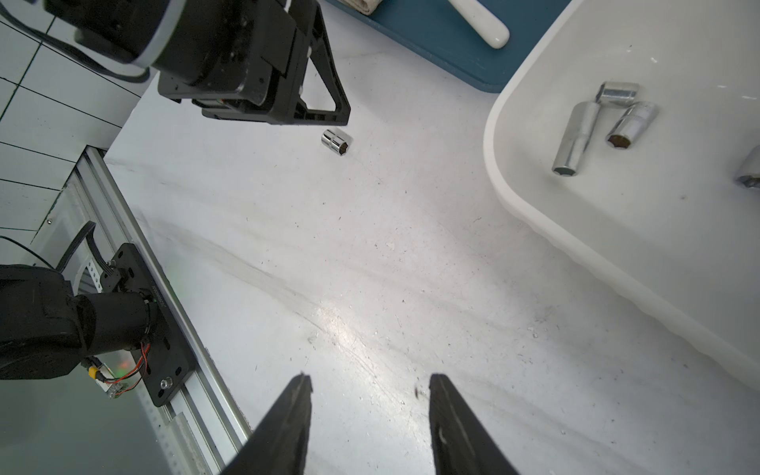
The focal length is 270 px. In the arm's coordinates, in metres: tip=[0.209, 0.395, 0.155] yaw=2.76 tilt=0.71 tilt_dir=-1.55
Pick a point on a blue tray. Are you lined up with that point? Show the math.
Blue tray: at (426, 25)
Going straight down, the gripper lands at: (425, 333)
Offset right in the image: about 0.011 m
Offset up in the image: about 0.271 m
Image right, in the arm's axes = (cos(yaw), sin(yaw)) = (cos(2.76), sin(2.76)) = (-0.928, 0.372)
Image up, in the arm's axes = (-sin(yaw), cos(yaw)) = (-0.372, -0.928)
Move = offset right * image right + offset up * image up = 0.011 * (-0.928, 0.372) + 0.271 * (-0.372, -0.928) = (-0.111, -0.247) m
New position = tip + move = (0.209, 0.395) + (-0.111, -0.247) = (0.098, 0.148) m
Distance to move = sqrt((-0.111)^2 + (-0.247)^2) = 0.271 m
Lined up (within 0.02 m)? 0.271 >= 0.02, so no
